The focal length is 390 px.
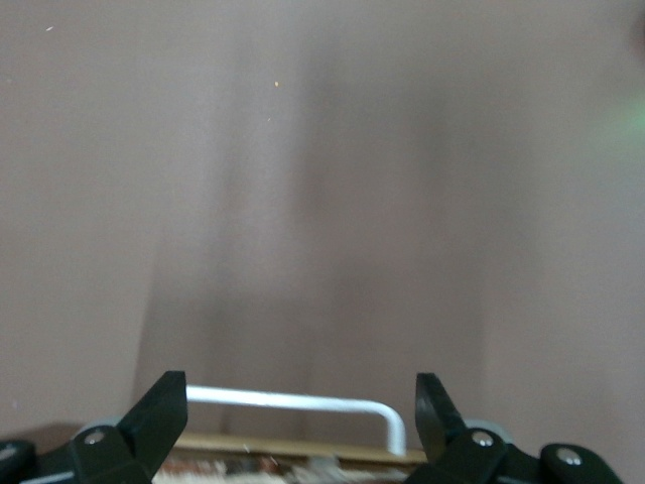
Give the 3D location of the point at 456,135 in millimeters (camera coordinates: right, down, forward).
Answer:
(150, -127, 448)

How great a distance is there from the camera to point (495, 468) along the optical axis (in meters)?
0.09

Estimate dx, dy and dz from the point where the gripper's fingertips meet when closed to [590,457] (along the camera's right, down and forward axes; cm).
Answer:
(7.5, -1.1, -6.9)

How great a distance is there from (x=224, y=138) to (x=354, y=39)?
0.20 metres

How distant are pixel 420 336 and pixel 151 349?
0.28 metres

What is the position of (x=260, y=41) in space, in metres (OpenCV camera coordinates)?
(-0.077, -0.242, 0.460)

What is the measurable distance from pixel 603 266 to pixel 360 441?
0.32 meters

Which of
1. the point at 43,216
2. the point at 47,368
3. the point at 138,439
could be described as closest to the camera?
the point at 138,439

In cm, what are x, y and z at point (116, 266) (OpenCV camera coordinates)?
(-21.9, 2.1, 40.6)

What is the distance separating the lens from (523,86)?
46.2 centimetres

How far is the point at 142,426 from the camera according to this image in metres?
0.12

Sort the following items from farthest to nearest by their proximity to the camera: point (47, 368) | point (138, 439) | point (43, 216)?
point (43, 216), point (47, 368), point (138, 439)

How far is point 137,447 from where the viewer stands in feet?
0.37

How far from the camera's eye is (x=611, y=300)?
0.42m

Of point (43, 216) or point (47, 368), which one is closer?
point (47, 368)

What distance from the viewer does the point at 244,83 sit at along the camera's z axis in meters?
0.45

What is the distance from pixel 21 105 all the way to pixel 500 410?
2.011ft

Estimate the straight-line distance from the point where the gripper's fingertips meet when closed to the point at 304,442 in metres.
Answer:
0.25

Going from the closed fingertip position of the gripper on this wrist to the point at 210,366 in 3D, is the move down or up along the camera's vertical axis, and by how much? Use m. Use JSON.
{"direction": "down", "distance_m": 0.059}

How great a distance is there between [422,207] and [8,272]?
0.44 meters

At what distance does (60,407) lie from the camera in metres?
0.38

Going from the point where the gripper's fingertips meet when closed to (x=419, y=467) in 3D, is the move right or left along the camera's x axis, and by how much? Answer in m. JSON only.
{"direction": "right", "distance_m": 0.031}

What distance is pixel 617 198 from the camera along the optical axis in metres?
0.44

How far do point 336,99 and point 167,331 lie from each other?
31.4 centimetres

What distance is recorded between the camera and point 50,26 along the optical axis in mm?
453
